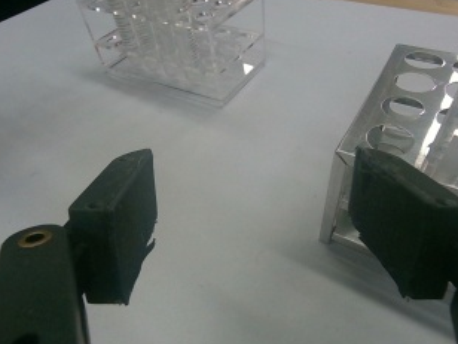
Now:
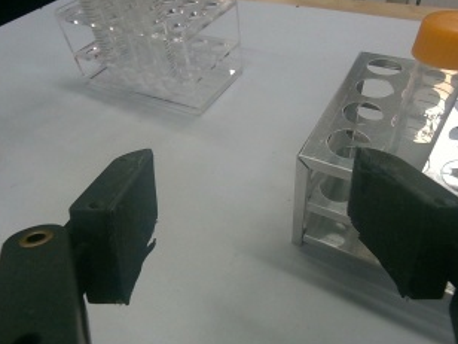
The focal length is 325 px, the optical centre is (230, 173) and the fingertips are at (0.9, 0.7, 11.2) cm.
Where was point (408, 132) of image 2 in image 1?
[457, 129]
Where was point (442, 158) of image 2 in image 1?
out of view
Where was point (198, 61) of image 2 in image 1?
[221, 52]
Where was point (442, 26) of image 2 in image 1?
out of view
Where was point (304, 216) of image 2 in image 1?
[335, 213]
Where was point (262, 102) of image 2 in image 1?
[287, 95]
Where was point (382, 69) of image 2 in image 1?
[422, 63]
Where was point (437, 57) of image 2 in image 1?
out of view
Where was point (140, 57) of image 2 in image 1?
[162, 46]
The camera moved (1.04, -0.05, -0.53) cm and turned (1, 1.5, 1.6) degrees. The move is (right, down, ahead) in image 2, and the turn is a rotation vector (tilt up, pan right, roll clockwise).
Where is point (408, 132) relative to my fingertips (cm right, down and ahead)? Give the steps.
In image 1: (457, 129)
Lens distortion: small
Corrected for the turn = (457, 129) rotated by (-1, -1.5, -1.6) degrees = (443, 129)
Disparity in x = 443 − 408 = 35 px
Pixels from centre = 443 − 230 = 213 px
Depth = (focal length × move right − pixels from centre × move ahead) / disparity = (325 × 1.04 − 213 × (-0.53)) / 35 = (338 − (-112.89)) / 35 = 450.89 / 35 = 12.9 cm
Right of the camera = (x − centre x) × depth / focal length = (408 − 230) × 12.9 / 325 = 7.1 cm
Down from the camera = (y − centre y) × depth / focal length = (132 − 173) × 12.9 / 325 = -1.6 cm
Offset = (right, down, depth) − fingertips = (7.1, -1.6, 12.9) − (0.9, 0.7, 11.2) = (6.2, -2.3, 1.7) cm
Between the fingers? no
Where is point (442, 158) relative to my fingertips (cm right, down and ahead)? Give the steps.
In image 1: out of view, so can't triangulate
Estimated depth ≈ 13.2 cm
Right of the camera = (x − centre x) × depth / focal length = (442 − 230) × 13.2 / 325 = 8.6 cm
Down from the camera = (y − centre y) × depth / focal length = (158 − 173) × 13.2 / 325 = -0.6 cm
Offset = (right, down, depth) − fingertips = (8.6, -0.6, 13.2) − (0.9, 0.7, 11.2) = (7.7, -1.3, 2.0) cm
Between the fingers? no
